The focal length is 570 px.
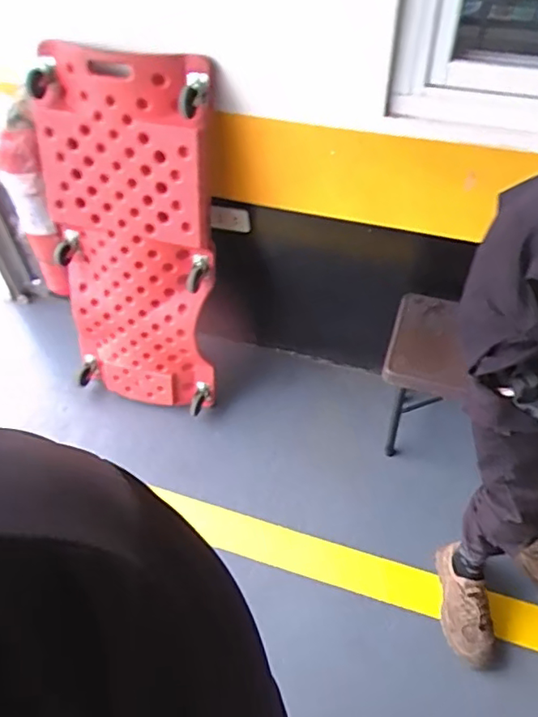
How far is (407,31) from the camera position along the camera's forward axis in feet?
3.937

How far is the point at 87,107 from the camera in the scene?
149.1 cm

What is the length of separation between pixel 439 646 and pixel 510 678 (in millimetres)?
171

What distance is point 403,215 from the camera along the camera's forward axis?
4.881 feet

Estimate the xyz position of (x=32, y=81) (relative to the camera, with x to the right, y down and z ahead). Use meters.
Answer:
(-0.630, -0.738, 1.525)

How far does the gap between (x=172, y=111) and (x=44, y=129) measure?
414 millimetres

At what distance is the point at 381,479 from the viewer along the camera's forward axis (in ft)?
5.945

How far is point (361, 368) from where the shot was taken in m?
1.984

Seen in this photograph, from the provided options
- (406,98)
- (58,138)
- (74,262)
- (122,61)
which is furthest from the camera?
(74,262)

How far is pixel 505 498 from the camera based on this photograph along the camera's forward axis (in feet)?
3.419

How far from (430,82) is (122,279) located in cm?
98.7

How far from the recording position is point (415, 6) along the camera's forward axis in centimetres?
116.7

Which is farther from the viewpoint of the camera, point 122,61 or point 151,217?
point 151,217

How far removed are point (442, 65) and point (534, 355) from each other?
2.365 feet

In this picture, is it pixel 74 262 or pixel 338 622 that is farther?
pixel 74 262

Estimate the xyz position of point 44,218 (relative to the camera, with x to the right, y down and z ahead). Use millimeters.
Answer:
(-702, -439, 1790)

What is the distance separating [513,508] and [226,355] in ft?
4.197

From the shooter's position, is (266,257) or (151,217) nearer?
(151,217)

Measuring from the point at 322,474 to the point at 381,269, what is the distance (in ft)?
2.273

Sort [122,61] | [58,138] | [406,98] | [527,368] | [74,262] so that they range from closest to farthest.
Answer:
[527,368], [406,98], [122,61], [58,138], [74,262]

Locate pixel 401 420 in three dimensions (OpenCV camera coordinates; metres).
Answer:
(0.408, 0.191, 1.766)

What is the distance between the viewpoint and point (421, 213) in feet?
4.773

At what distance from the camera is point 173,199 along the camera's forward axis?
1.511 m
